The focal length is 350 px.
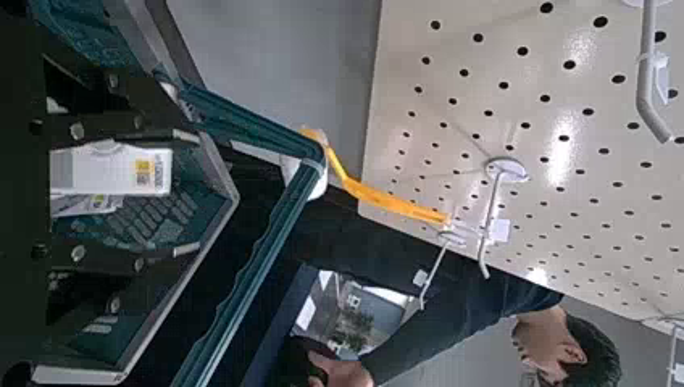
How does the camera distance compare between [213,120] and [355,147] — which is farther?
[355,147]

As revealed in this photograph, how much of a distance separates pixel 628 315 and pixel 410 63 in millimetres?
451

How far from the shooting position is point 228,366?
1342 millimetres

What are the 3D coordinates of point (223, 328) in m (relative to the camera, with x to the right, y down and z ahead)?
(-0.062, 0.067, 0.178)

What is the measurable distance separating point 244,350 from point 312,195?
4.084ft

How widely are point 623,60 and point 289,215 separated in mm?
214

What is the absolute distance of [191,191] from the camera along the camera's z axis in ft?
1.248

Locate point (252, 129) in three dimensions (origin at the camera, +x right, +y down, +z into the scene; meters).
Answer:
(-0.063, -0.046, 0.239)

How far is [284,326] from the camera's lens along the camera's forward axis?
1.689 m

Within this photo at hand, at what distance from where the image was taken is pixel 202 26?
1.217 feet

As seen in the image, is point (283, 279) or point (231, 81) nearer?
point (231, 81)

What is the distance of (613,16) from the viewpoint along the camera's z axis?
0.608 ft

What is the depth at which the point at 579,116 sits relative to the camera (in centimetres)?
24.1

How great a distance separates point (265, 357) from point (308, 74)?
1.445 metres

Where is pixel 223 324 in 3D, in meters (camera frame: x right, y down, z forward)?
(-0.062, 0.065, 0.178)

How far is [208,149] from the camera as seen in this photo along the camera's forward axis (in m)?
0.301

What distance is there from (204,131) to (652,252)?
0.416 m

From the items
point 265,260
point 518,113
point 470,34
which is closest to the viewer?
point 265,260

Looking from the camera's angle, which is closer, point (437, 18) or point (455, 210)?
point (437, 18)

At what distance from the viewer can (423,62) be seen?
0.260 metres

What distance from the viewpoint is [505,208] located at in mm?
366

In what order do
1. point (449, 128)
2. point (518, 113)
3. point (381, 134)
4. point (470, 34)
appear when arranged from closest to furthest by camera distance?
point (470, 34) < point (518, 113) < point (449, 128) < point (381, 134)

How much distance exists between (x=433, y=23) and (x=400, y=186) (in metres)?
0.209
